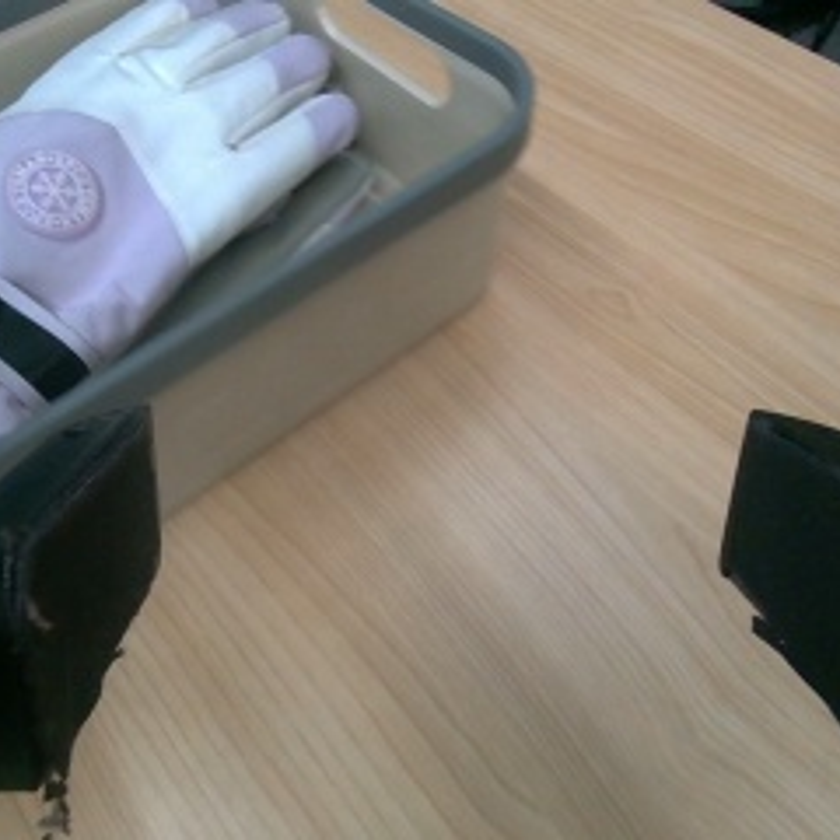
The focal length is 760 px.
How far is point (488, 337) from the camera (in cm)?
29.8
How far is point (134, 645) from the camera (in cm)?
24.5
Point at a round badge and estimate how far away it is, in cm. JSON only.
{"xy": [50, 180], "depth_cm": 24.5}
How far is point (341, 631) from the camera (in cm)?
24.2
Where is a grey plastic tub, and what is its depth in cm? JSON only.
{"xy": [281, 323], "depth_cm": 22.4}
